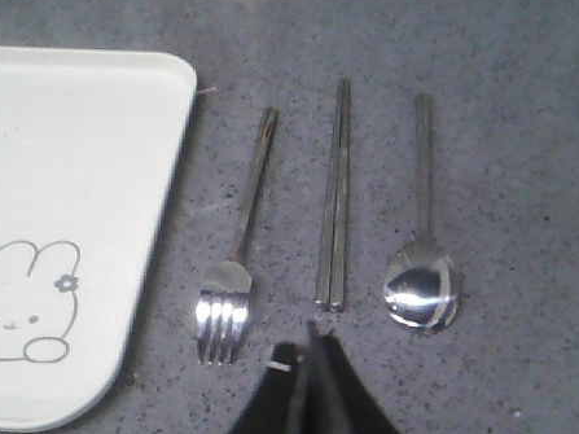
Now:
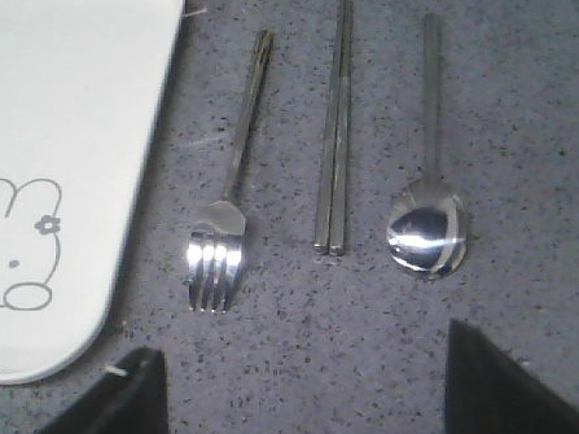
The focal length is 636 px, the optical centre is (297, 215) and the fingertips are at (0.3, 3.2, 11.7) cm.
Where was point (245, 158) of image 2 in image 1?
[251, 222]
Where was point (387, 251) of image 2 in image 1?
[385, 308]
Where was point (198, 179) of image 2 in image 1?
[207, 241]
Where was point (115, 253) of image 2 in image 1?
[129, 309]
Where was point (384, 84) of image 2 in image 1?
[380, 156]
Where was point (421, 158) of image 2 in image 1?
[415, 223]
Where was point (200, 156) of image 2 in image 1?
[209, 220]
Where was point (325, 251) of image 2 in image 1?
[326, 308]
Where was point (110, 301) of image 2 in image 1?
[124, 354]
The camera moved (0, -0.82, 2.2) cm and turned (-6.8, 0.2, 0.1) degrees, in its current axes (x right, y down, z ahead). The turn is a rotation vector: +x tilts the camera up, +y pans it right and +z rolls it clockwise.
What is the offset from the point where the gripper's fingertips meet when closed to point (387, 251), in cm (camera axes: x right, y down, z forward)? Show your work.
Same point in image 1: (385, 308)
Lens distortion: small
Corrected for the turn = (385, 308) rotated by (6.8, -0.2, -0.1) degrees = (382, 232)
Parallax in y = 232 − 251 = -19 px
Pixels from centre = 232 − 215 = 17 px
Depth = (focal length × move down − pixels from centre × move ahead) ÷ parallax = (636 × (-0.82) − 17 × 2.2) ÷ (-19) = (-521.52 − 37.4) ÷ (-19) = -558.92 ÷ (-19) = 29.4 cm
Right of the camera = (x − centre x) × depth ÷ focal length = (387 − 297) × 29.4 ÷ 636 = 4.2 cm
Down from the camera = (y − centre y) × depth ÷ focal length = (251 − 215) × 29.4 ÷ 636 = 1.7 cm
From the fingertips = (right, down, depth) − fingertips = (4.2, 1.7, 29.4) − (0.3, 3.2, 11.7) = (3.9, -1.5, 17.7) cm
Is that point where the fingertips would close? no
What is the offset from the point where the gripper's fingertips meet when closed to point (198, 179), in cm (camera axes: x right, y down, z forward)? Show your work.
Same point in image 1: (207, 241)
Lens distortion: small
Corrected for the turn = (207, 241) rotated by (6.8, -0.2, -0.1) degrees = (205, 166)
Parallax in y = 166 − 179 = -13 px
Pixels from centre = 166 − 215 = -49 px
Depth = (focal length × move down − pixels from centre × move ahead) ÷ parallax = (636 × (-0.82) − (-49) × 2.2) ÷ (-13) = (-521.52 − (-107.8)) ÷ (-13) = -413.72 ÷ (-13) = 31.8 cm
Right of the camera = (x − centre x) × depth ÷ focal length = (198 − 297) × 31.8 ÷ 636 = -5.0 cm
Down from the camera = (y − centre y) × depth ÷ focal length = (179 − 215) × 31.8 ÷ 636 = -1.8 cm
From the fingertips = (right, down, depth) − fingertips = (-5.0, -1.8, 31.8) − (0.3, 3.2, 11.7) = (-5.3, -5.0, 20.1) cm
Is that point where the fingertips would close? no
